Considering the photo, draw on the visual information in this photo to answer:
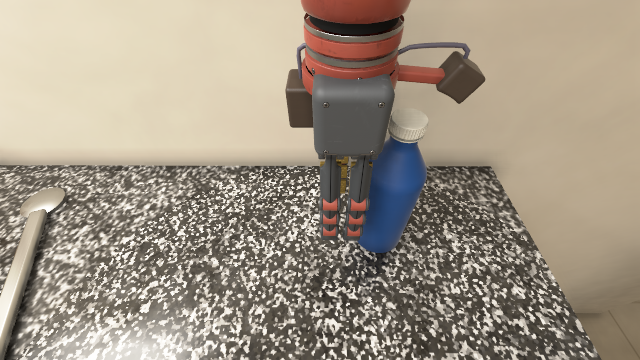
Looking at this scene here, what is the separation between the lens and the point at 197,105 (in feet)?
1.236

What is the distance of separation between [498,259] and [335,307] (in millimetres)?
228

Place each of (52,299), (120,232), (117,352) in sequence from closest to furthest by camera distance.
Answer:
(117,352) < (52,299) < (120,232)

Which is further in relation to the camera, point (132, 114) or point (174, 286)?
point (132, 114)

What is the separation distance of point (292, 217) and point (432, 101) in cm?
26.3

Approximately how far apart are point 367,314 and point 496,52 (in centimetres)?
34.9

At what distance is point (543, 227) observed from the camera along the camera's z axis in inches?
24.02

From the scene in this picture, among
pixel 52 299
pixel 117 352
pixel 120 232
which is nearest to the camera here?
pixel 117 352

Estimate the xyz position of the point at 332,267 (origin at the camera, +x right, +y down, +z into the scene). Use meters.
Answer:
(0.017, 0.116, 0.344)

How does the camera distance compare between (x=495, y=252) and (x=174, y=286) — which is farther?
(x=495, y=252)

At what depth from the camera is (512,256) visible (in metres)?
0.350

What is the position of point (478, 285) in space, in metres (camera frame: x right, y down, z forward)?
(0.199, 0.132, 0.326)

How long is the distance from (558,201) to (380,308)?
486 millimetres

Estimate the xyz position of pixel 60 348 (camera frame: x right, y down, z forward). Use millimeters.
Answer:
(-288, 187, 289)

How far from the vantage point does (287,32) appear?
0.986 ft

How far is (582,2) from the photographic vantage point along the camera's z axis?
0.273 m

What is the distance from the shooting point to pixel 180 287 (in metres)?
0.330

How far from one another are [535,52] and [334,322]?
15.76 inches

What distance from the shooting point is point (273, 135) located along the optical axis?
1.366 feet

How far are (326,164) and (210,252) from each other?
0.808ft

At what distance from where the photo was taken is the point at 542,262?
34.4cm

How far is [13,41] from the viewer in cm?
31.4

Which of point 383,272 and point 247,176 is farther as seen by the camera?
point 247,176
